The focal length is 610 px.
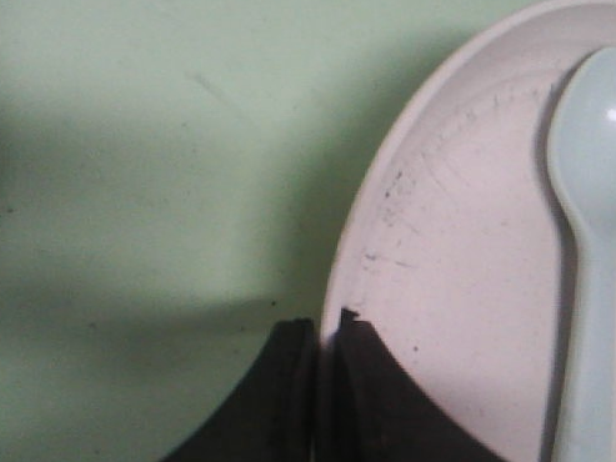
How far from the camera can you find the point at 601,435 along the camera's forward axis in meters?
0.173

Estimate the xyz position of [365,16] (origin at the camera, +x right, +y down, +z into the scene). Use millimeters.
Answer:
(17, -65, 184)

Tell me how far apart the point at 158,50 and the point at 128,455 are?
9.1 cm

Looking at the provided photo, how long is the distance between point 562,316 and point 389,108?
0.261 feet

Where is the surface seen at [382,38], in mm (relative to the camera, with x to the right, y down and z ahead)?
(23, -59, 185)

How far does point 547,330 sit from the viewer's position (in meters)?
0.176

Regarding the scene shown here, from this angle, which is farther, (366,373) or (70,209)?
(70,209)

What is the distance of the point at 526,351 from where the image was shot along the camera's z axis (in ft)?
0.559

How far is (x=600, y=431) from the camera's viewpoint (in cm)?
17.3

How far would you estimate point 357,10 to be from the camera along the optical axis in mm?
183

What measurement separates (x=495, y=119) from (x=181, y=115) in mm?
84

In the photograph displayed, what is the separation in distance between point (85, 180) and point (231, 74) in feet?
0.154

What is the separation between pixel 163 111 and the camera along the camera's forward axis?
0.144 m

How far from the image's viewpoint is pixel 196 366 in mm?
135

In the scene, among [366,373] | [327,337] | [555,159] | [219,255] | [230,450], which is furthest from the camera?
[555,159]

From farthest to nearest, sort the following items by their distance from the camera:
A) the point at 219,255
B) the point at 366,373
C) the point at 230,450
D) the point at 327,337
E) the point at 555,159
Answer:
1. the point at 555,159
2. the point at 219,255
3. the point at 327,337
4. the point at 366,373
5. the point at 230,450

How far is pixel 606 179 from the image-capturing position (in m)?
0.183

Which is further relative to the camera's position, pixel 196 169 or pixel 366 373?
pixel 196 169

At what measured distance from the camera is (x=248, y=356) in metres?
0.142

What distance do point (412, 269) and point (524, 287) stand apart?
4.1cm

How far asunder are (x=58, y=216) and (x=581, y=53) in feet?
0.481

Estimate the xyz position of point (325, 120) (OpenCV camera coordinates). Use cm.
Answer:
(0.5, -3.0, 16.8)

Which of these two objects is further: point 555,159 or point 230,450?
point 555,159
